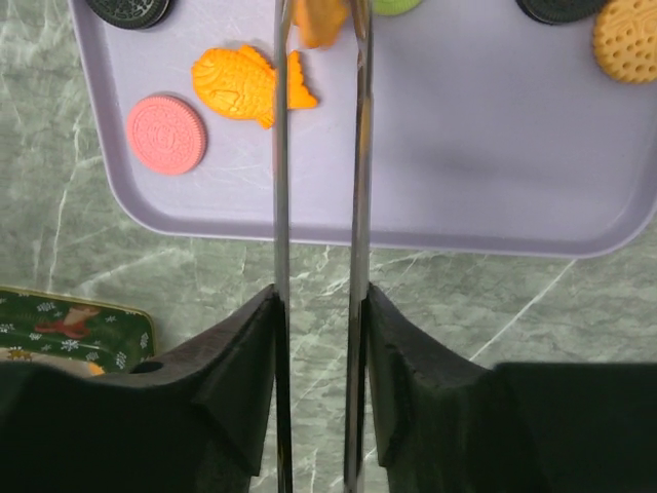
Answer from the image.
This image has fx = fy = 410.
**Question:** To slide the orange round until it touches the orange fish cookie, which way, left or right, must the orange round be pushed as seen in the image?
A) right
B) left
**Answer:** B) left

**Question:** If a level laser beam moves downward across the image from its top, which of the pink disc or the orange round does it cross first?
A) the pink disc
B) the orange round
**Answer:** B) the orange round

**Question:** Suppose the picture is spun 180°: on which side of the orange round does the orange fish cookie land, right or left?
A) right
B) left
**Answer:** A) right

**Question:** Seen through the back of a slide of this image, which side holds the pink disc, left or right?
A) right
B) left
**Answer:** A) right

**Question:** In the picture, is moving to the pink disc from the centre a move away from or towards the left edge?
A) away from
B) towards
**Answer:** B) towards

